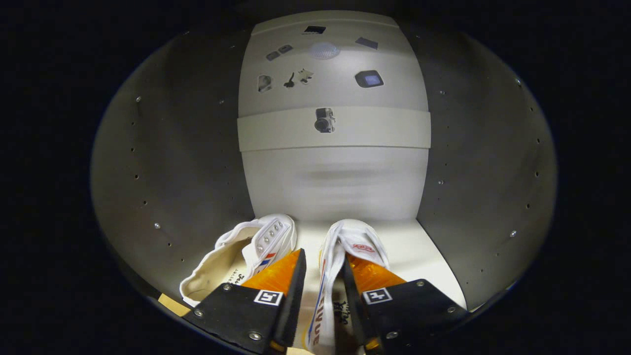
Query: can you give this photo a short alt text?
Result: gripper reaching for white sneakers
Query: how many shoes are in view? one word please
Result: two
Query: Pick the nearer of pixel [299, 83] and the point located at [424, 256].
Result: point located at [424, 256]
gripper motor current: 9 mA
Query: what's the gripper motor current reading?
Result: 9 mA
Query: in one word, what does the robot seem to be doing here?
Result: grasping
